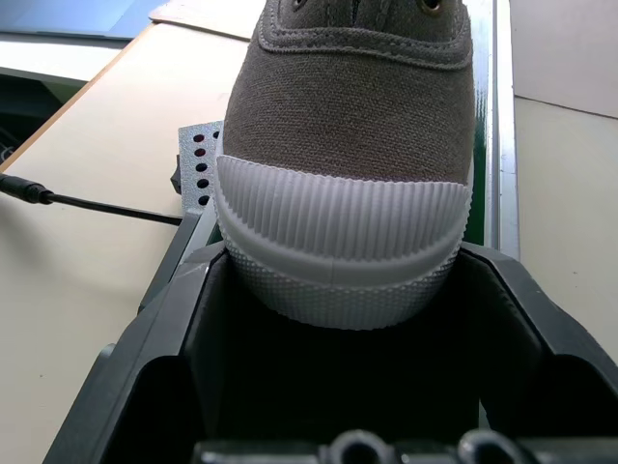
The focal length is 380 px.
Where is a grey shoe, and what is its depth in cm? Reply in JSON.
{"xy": [342, 192], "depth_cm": 7.0}
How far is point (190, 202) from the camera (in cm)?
15.9
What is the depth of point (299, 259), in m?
0.07
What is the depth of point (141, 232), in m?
0.17
